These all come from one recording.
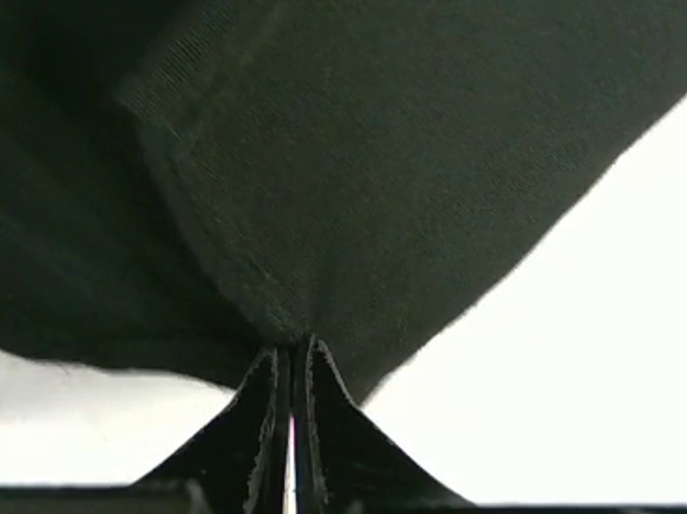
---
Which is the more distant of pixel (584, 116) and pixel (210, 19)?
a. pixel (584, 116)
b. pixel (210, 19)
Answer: a
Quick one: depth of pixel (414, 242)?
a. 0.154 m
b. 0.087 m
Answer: a
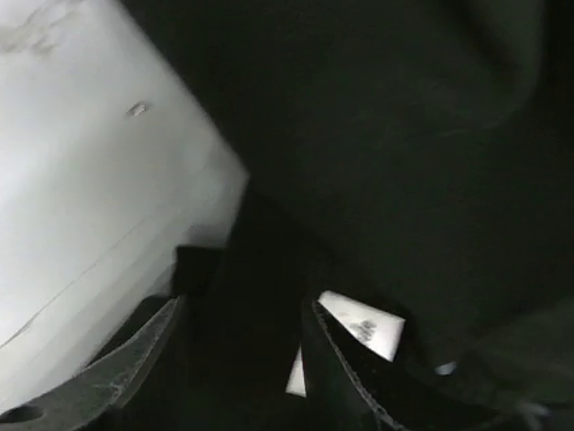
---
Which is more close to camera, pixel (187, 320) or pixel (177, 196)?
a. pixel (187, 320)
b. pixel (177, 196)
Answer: a
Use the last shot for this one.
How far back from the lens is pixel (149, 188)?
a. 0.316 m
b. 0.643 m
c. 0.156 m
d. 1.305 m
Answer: c
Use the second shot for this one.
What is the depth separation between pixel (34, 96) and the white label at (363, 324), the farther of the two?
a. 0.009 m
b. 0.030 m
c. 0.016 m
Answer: b
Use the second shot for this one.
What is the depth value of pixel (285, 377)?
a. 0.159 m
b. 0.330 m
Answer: a
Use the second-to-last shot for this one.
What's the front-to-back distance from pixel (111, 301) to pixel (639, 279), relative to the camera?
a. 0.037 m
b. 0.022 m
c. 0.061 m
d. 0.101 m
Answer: c
